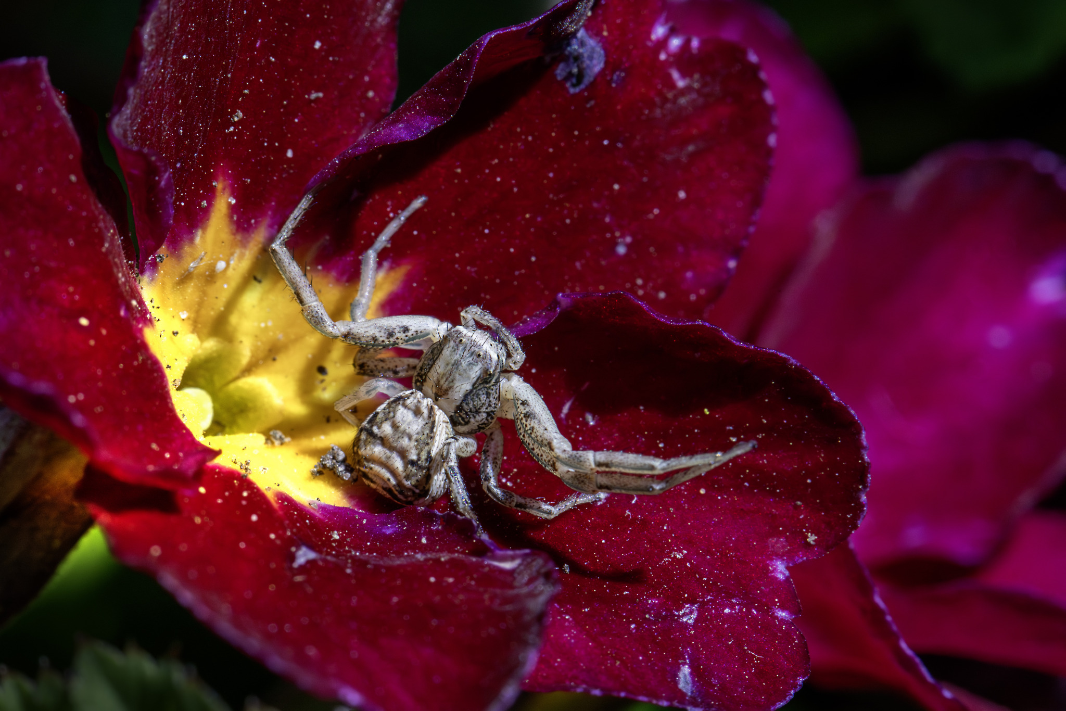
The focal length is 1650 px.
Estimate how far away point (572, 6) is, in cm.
4.7
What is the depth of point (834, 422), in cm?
4.6
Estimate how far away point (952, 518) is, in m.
0.063
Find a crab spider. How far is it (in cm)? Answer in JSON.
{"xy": [457, 402], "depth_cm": 5.1}
